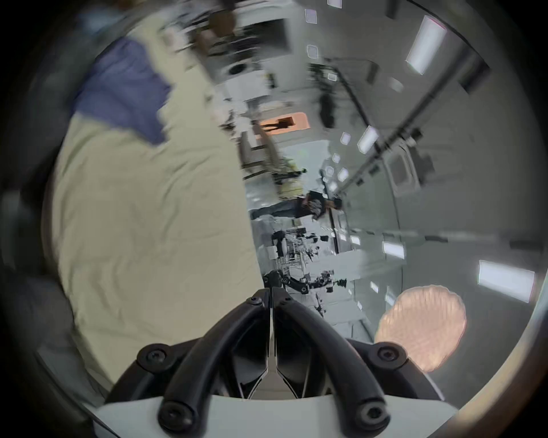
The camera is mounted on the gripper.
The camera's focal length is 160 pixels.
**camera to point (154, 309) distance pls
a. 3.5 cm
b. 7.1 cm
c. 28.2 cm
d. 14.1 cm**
c. 28.2 cm

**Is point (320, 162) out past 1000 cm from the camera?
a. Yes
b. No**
b. No

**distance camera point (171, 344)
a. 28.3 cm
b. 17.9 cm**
a. 28.3 cm

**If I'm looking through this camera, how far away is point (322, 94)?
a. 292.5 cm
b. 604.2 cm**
b. 604.2 cm

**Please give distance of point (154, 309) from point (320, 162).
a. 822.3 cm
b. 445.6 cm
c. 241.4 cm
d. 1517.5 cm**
a. 822.3 cm

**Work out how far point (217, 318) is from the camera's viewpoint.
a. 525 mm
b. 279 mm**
a. 525 mm

